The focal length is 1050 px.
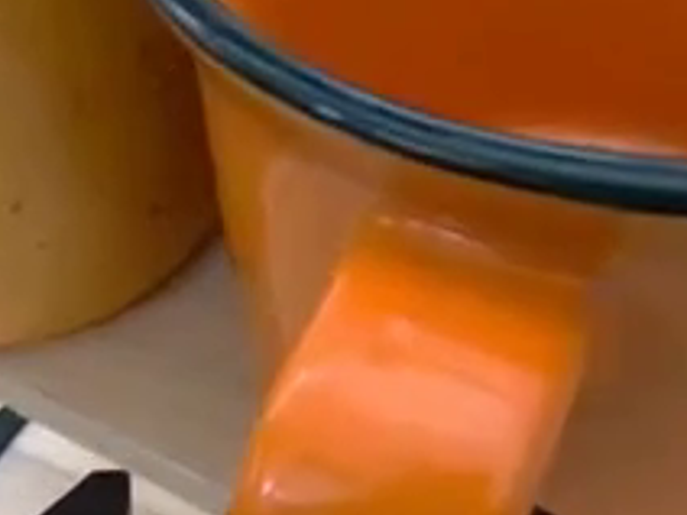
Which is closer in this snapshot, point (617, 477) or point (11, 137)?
point (617, 477)

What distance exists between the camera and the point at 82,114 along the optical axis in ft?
0.517

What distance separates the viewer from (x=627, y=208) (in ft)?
0.269

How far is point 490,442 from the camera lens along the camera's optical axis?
0.078 meters

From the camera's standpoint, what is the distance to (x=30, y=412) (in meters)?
0.190

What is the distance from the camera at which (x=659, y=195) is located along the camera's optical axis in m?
0.081

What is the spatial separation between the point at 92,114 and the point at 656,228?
0.099 metres

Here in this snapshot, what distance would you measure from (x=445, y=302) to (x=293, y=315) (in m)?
0.035

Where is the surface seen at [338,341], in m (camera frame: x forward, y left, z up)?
(0.083, 0.001, -0.007)

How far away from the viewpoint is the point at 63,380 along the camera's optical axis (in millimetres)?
187

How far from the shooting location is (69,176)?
164mm

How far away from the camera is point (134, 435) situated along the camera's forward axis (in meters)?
0.179

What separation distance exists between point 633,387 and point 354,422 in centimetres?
3.2

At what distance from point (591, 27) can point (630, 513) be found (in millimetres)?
95

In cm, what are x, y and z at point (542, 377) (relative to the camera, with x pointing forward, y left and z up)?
(8.2, -1.5, -0.9)

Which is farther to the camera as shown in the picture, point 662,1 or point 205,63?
point 662,1

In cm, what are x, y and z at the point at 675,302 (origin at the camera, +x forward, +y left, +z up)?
(9.0, -2.6, -0.4)

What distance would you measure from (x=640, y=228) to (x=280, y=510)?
0.113ft

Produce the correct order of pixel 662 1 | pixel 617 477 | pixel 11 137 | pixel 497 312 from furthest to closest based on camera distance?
pixel 662 1
pixel 11 137
pixel 617 477
pixel 497 312

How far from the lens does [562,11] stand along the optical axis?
0.184 m

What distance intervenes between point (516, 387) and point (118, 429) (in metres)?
0.114

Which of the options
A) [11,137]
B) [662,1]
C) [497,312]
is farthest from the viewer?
[662,1]

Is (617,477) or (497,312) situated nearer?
(497,312)
